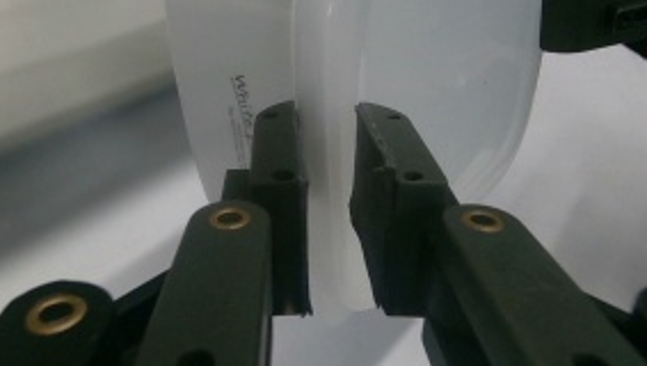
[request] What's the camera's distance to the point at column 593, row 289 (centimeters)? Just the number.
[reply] 27.0
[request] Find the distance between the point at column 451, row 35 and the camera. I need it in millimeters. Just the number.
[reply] 160
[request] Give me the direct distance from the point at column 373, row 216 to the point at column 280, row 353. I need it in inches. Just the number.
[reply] 4.6
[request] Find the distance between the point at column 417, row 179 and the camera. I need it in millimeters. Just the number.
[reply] 83
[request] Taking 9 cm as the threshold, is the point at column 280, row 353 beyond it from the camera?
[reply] Yes
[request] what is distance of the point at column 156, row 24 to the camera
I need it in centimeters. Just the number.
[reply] 24.8
